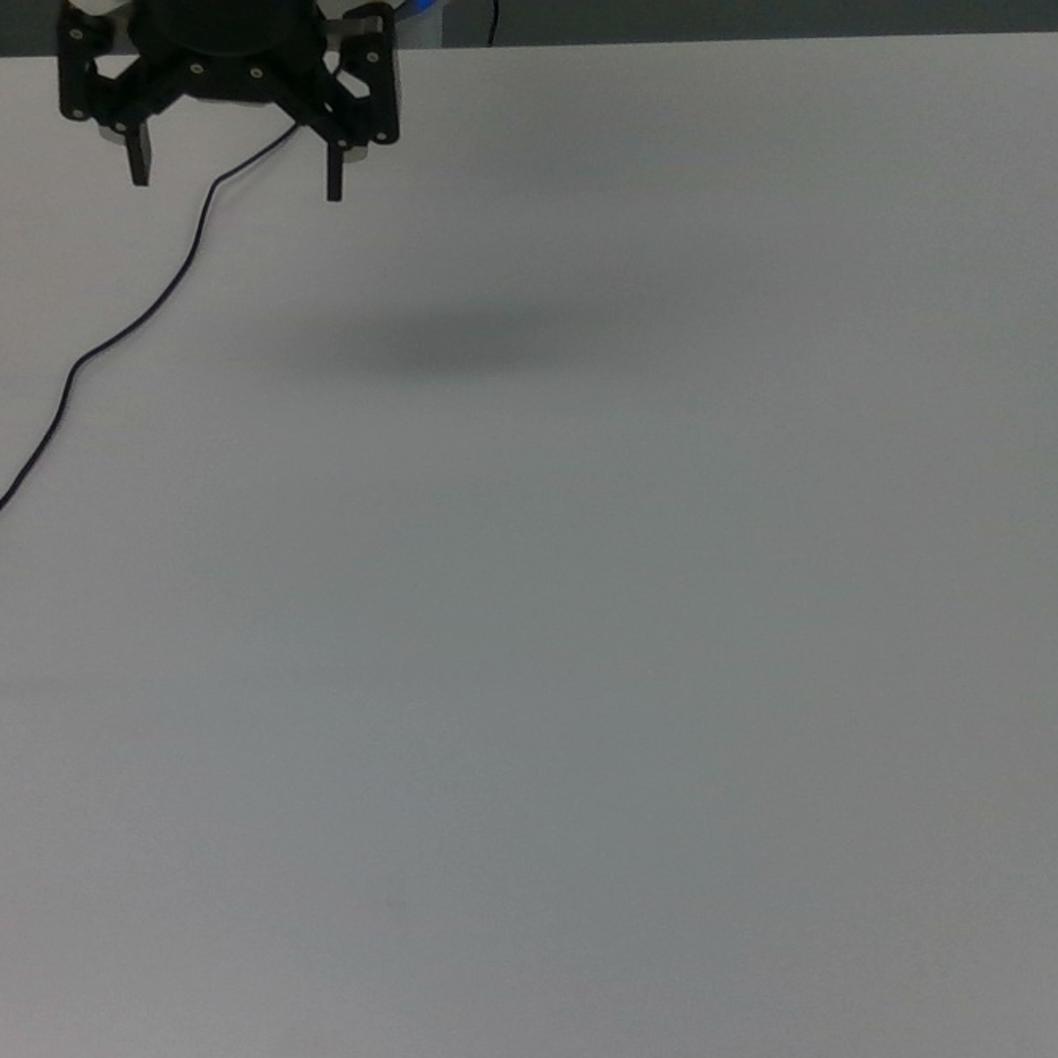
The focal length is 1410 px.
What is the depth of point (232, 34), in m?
0.559
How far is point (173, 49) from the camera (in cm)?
60.1
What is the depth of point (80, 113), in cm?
63.1
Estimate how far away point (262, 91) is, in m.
0.611
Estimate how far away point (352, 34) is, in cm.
60.2
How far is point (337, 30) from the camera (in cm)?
60.2
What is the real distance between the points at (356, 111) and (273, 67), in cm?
5.3
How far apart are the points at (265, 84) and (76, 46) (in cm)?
8.0
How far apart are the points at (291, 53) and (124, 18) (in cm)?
7.0
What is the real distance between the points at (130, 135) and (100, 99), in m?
0.021
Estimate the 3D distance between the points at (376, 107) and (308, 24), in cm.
5.2
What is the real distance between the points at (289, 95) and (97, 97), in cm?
9.0
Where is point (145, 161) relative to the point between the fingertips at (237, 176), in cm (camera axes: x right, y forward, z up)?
-4.1, -1.5, 0.3
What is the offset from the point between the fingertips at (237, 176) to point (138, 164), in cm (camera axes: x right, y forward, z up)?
-4.3, -2.3, 0.0
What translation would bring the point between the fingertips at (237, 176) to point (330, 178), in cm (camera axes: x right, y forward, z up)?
4.7, -1.5, -0.5
